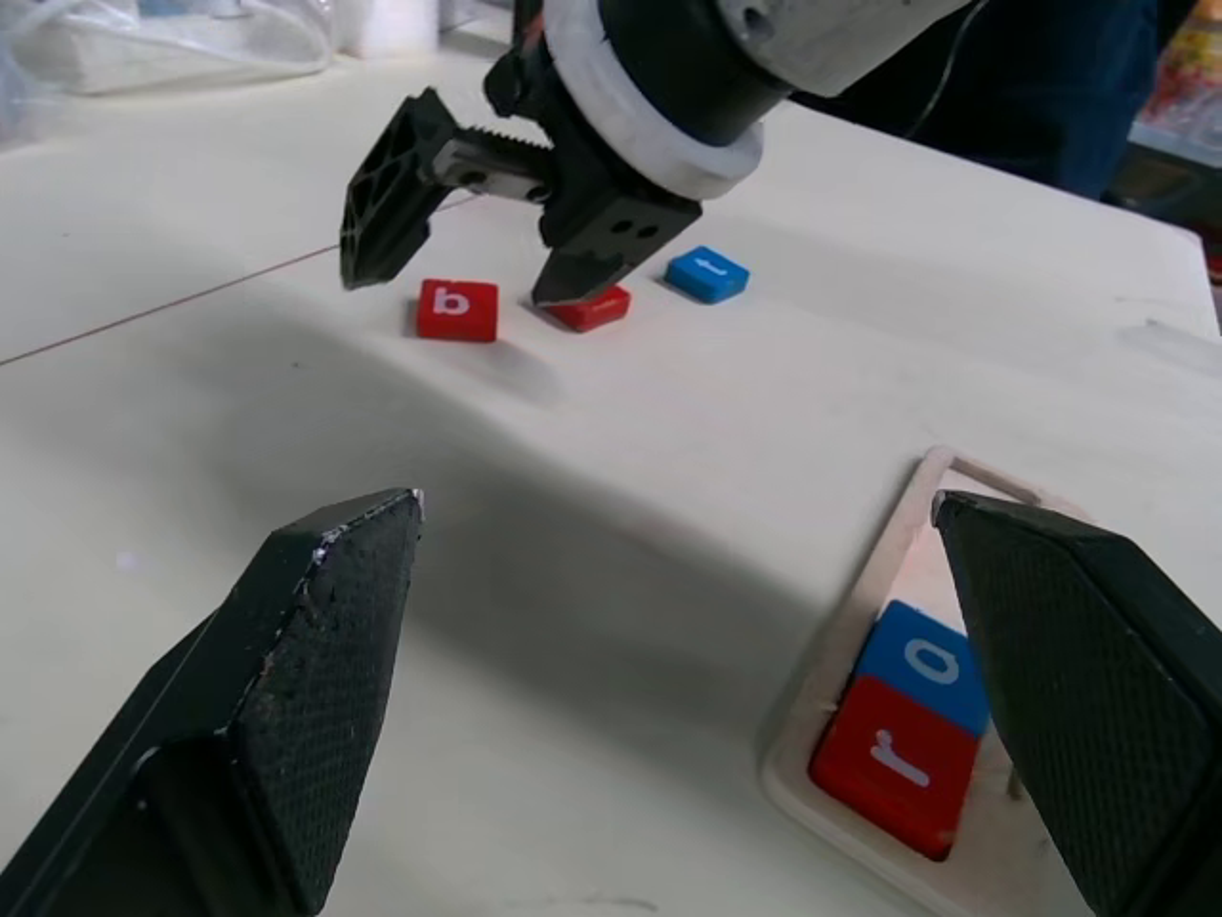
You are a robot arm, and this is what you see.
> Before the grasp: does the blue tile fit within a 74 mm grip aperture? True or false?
true
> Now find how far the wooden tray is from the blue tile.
~176 mm
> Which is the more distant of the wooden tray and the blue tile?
The blue tile is more distant.
